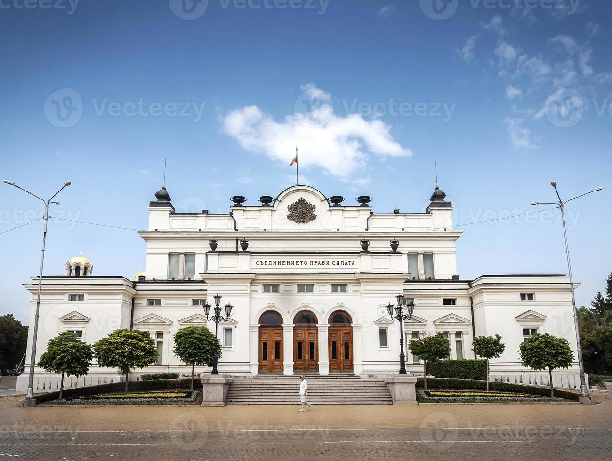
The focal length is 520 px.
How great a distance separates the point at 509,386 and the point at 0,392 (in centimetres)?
3878

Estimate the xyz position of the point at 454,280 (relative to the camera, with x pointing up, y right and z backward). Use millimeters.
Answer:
(-4243, 12569, -44000)

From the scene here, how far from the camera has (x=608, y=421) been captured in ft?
70.4

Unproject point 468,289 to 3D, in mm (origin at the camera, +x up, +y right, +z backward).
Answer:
(-4896, 13549, -43438)

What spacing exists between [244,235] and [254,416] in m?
25.9

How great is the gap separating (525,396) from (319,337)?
1361 cm

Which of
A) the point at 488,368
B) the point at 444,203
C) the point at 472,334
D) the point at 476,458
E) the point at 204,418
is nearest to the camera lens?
the point at 476,458

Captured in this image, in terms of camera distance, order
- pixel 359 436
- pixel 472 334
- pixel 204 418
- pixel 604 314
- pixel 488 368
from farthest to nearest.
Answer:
pixel 604 314, pixel 472 334, pixel 488 368, pixel 204 418, pixel 359 436

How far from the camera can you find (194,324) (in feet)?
140

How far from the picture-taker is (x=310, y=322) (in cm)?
3725

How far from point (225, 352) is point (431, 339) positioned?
13.9m

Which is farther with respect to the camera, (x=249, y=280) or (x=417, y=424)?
(x=249, y=280)

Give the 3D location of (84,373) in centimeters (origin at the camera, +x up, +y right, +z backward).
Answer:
(-870, -1349, -3166)

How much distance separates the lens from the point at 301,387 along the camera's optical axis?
25.9 m

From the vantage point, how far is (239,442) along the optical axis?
16422mm

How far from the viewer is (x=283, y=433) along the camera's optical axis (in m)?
18.4

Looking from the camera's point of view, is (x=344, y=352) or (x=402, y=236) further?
(x=402, y=236)

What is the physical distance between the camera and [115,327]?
134 ft

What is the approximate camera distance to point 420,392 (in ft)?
98.9

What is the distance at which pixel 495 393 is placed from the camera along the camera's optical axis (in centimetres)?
3070

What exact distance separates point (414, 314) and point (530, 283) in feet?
31.0

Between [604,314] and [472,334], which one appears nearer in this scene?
[472,334]

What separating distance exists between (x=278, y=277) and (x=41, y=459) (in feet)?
79.3
